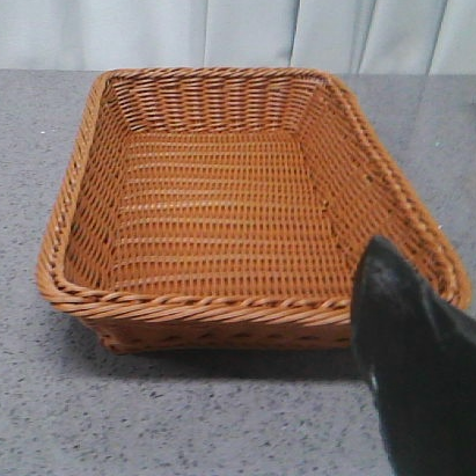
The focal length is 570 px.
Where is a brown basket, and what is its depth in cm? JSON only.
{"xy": [233, 199], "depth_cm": 47.9}
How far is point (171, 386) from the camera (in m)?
0.330
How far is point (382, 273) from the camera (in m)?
0.093
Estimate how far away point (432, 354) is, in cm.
8.0
